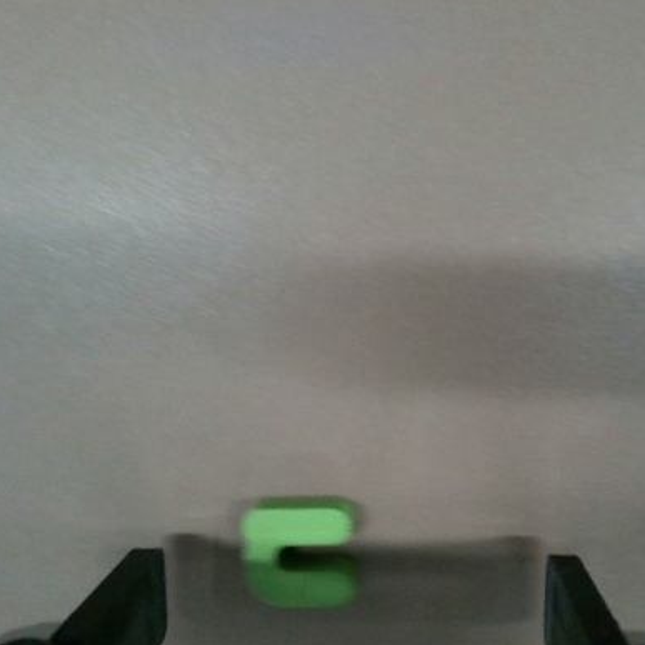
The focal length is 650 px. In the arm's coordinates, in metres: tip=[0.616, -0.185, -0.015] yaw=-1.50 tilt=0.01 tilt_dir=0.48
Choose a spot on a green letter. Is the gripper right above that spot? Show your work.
Green letter: pixel (300, 525)
Spot straight below the gripper: (356, 584)
Error right in the image ~ -0.012 m
Error up in the image ~ 0.021 m
Image right, in the arm's axes = (cos(yaw), sin(yaw)) = (cos(-1.50), sin(-1.50)) = (0.071, -0.997)
Image up, in the arm's axes = (-sin(yaw), cos(yaw)) = (0.997, 0.071)
Move = error right * image right + error up * image up = -0.012 * (0.071, -0.997) + 0.021 * (0.997, 0.071) = (0.020, 0.013) m
Target = tip + move = (0.616, -0.185) + (0.020, 0.013) = (0.636, -0.172) m
Distance to move = sqrt(0.020**2 + 0.013**2) = 0.024 m
Lined up (within 0.02 m)? 0.024 >= 0.02, so no
